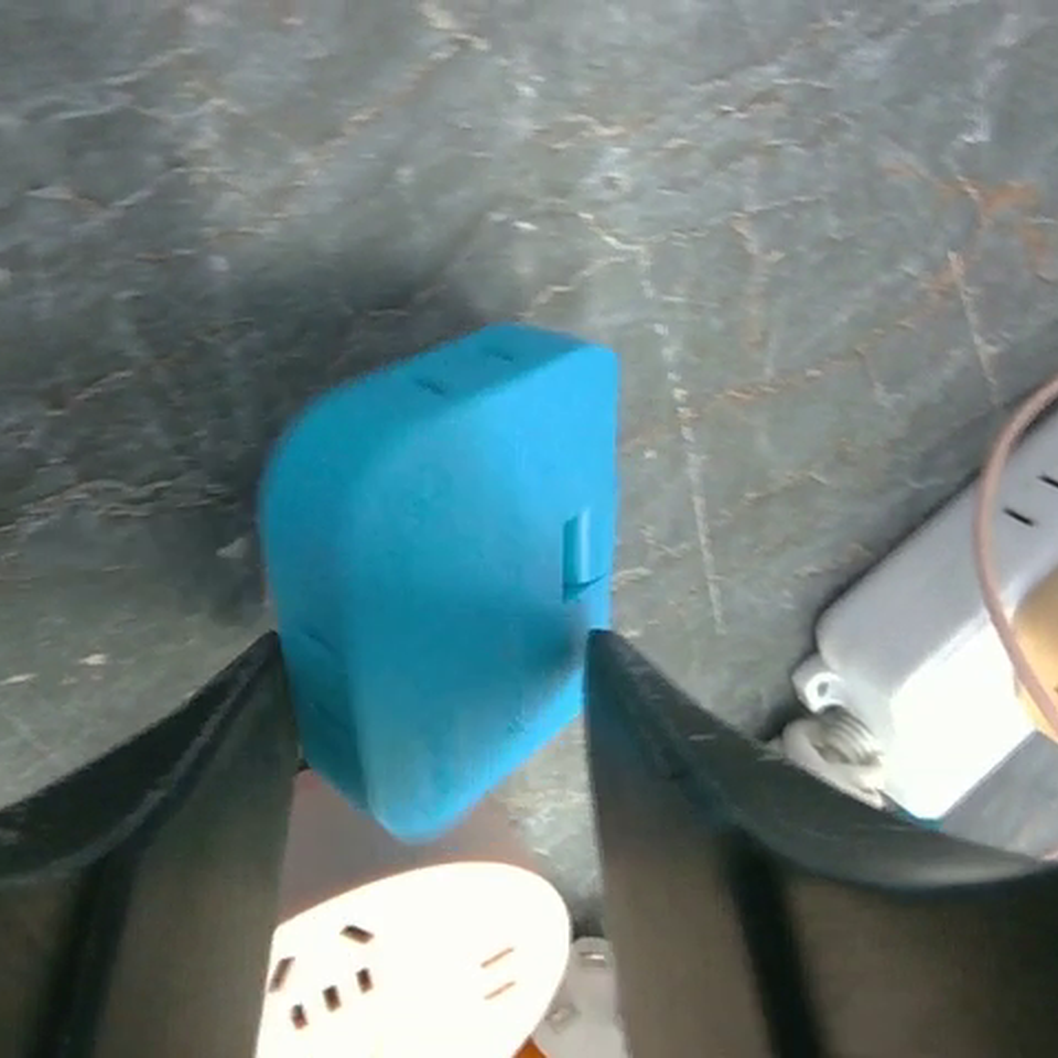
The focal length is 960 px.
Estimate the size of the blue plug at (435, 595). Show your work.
Actual size ~ 6.8 cm
Endpoints: (432, 836), (440, 349)
Size in the image = sqrt((440 - 432)**2 + (836 - 349)**2) = 487 px
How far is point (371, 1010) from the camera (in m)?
0.17
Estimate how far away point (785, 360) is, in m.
0.18
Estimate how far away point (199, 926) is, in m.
0.08
